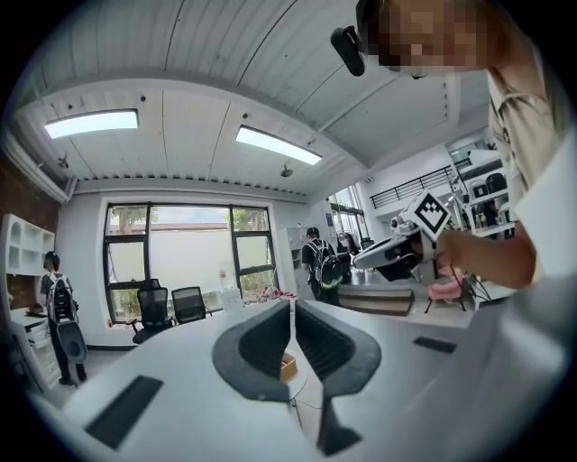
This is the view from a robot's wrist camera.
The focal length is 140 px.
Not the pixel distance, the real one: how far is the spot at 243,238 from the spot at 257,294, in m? around 1.28 m
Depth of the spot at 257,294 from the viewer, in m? around 2.80 m
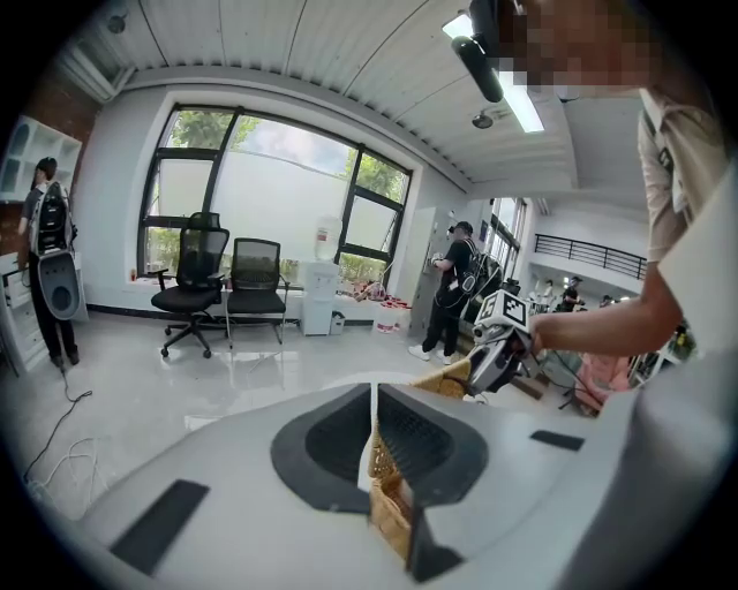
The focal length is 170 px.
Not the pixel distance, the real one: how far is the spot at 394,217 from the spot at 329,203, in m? around 1.08 m
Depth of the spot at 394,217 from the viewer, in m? around 2.65 m
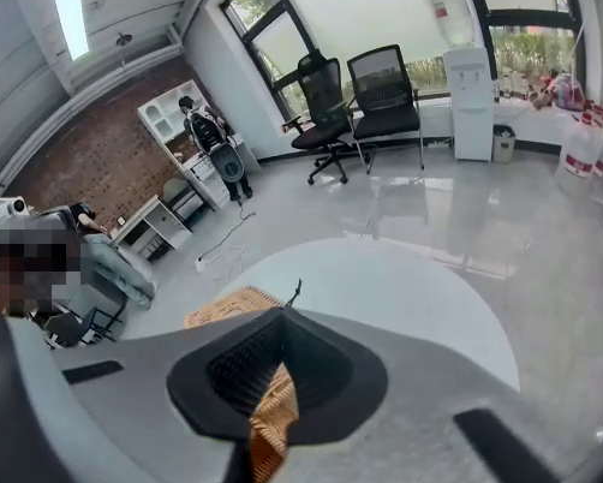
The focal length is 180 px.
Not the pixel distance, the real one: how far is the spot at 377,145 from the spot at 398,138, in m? around 0.24 m
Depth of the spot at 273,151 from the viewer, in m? around 2.80 m
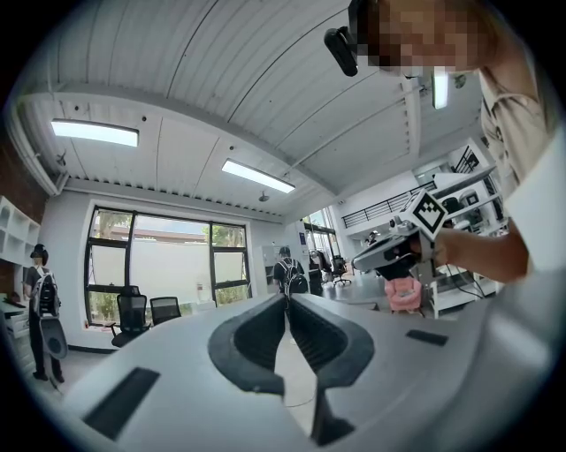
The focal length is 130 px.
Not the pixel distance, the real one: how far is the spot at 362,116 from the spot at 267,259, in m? around 3.07 m
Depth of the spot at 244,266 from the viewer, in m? around 3.27 m
